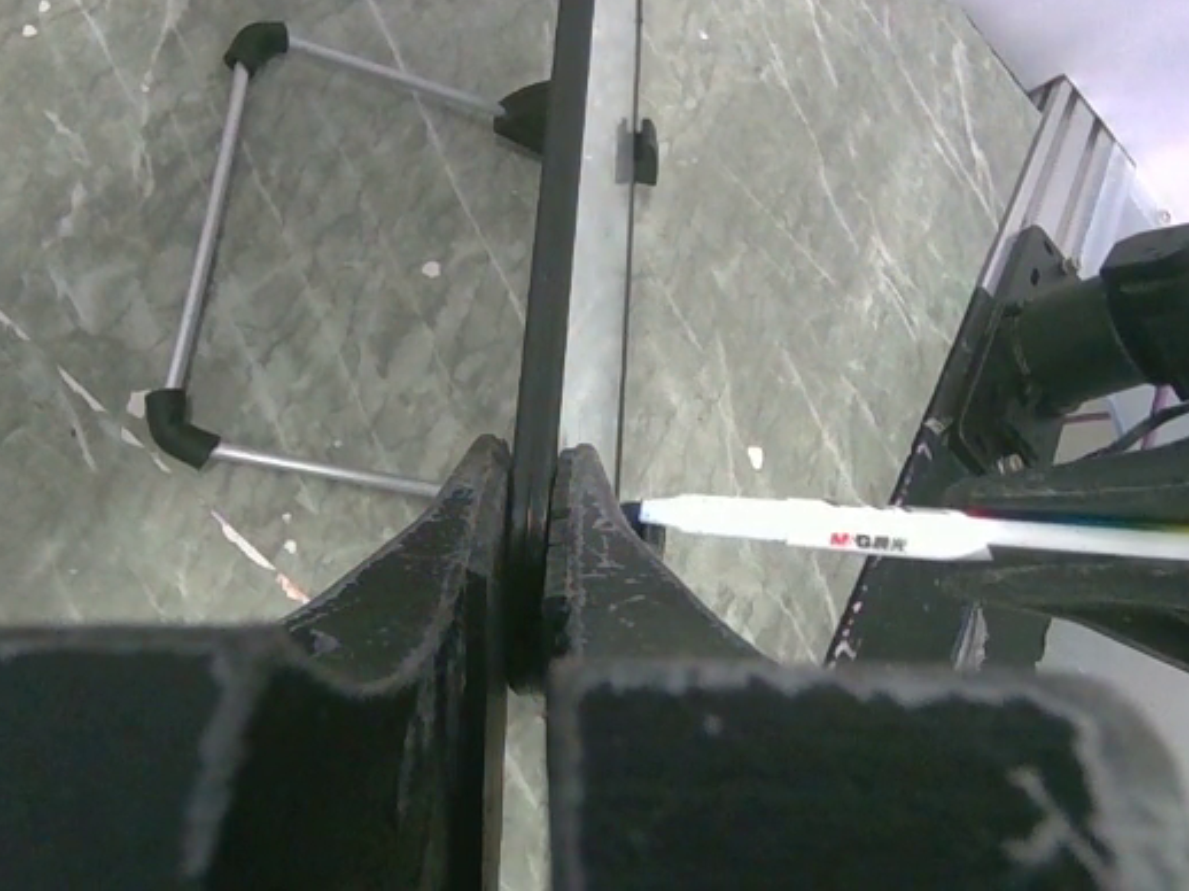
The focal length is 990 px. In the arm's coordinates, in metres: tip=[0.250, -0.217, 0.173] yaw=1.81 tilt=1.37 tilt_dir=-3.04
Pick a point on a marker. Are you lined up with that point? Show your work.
Marker: pixel (896, 533)
Going straight down, the gripper lands at: (226, 619)
Offset right in the image ≈ 0.078 m
Offset up in the image ≈ 0.000 m
Image right, in the arm's axes = (cos(yaw), sin(yaw)) = (cos(1.81), sin(1.81)) = (-0.237, 0.972)
Image up, in the arm's axes = (-sin(yaw), cos(yaw)) = (-0.972, -0.237)
Move = offset right * image right + offset up * image up = 0.078 * (-0.237, 0.972) + 0.000 * (-0.972, -0.237) = (-0.018, 0.076) m
New position = tip + move = (0.250, -0.217) + (-0.018, 0.076) = (0.232, -0.141) m
Length of the move = sqrt((-0.018)^2 + 0.076^2) = 0.078 m
Lined up (within 0.02 m)? 0.078 >= 0.02, so no
